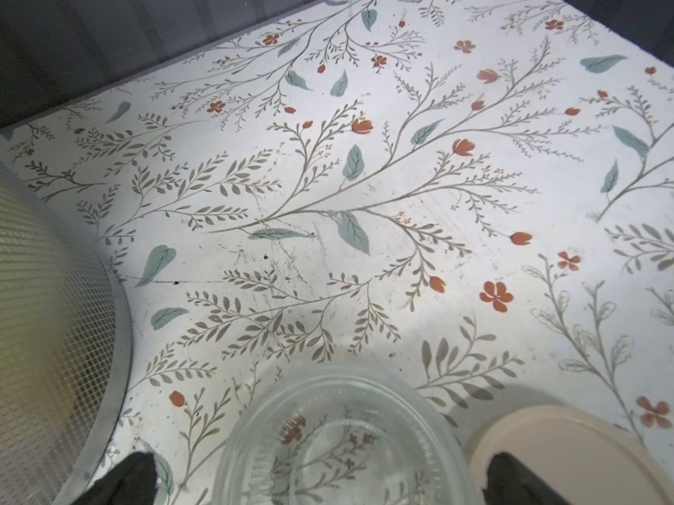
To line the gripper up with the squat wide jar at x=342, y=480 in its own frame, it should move 0.008 meters right and 0.059 meters down.
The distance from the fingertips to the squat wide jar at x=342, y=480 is 0.071 meters.
